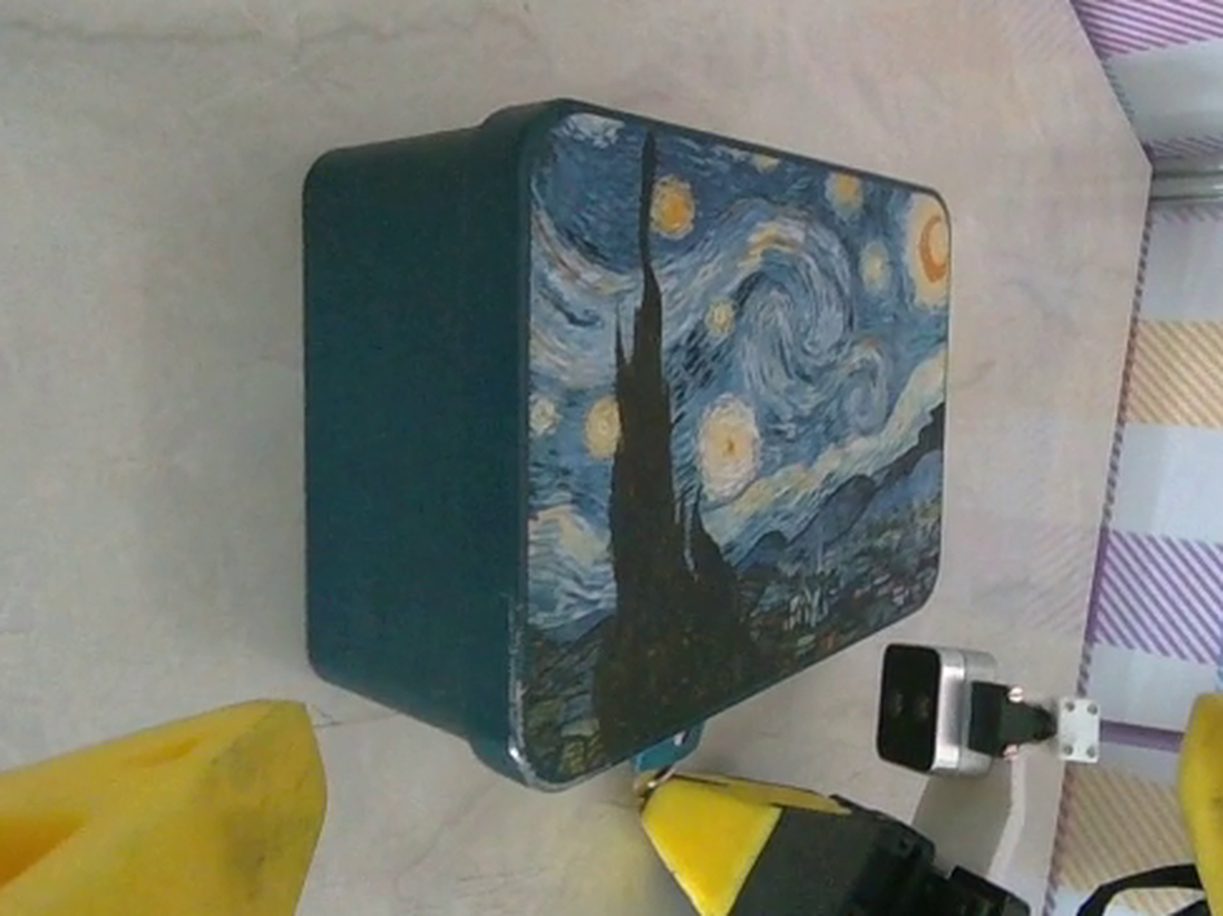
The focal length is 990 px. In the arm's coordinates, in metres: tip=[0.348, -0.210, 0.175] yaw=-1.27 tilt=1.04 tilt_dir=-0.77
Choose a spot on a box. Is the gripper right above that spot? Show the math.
Box: at (630, 353)
Spot straight below the gripper: (44, 557)
Error right in the image ≈ 0.072 m
Error up in the image ≈ 0.036 m
Image right, in the arm's axes = (cos(yaw), sin(yaw)) = (cos(-1.27), sin(-1.27)) = (0.296, -0.955)
Image up, in the arm's axes = (-sin(yaw), cos(yaw)) = (0.955, 0.296)
Move = error right × image right + error up × image up = 0.072 × (0.296, -0.955) + 0.036 × (0.955, 0.296) = (0.056, -0.058) m
New position = tip + move = (0.348, -0.210) + (0.056, -0.058) = (0.404, -0.268) m
Distance to move = √(0.056² + (-0.058)²) = 0.081 m
Lined up (within 0.02 m)? 0.081 ≥ 0.02, so no
